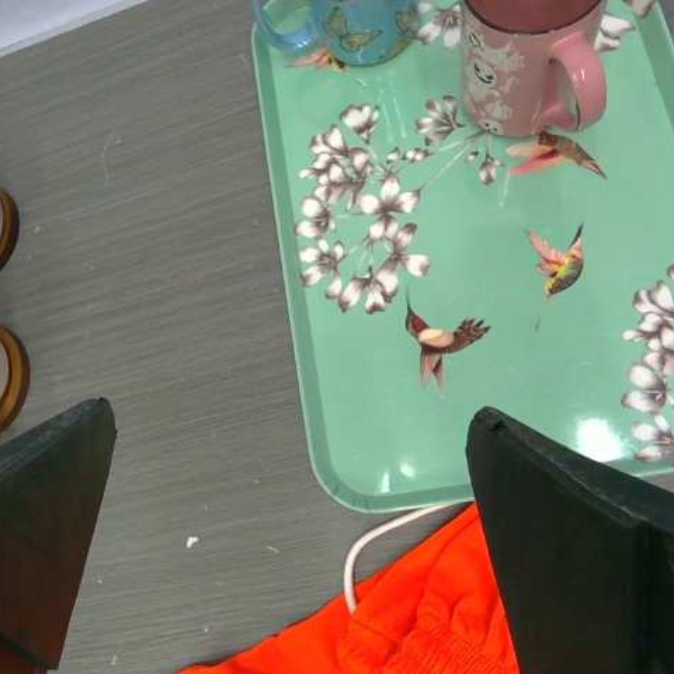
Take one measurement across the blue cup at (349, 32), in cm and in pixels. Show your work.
Actual span ~ 12.4 cm
Opposite edges: (261, 32), (414, 32)
Span in pixels = 414 - 261 = 153 px
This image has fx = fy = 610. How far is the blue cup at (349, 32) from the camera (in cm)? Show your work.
Distance from the camera = focal length * actual span / span in pixels = 610 * 12.4 / 153 = 49.4 cm
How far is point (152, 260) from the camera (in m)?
0.524
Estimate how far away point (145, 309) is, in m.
0.516
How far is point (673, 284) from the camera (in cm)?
40.9
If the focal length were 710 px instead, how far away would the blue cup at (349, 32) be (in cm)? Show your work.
Distance from the camera = focal length * actual span / span in pixels = 710 * 12.4 / 153 = 57.5 cm
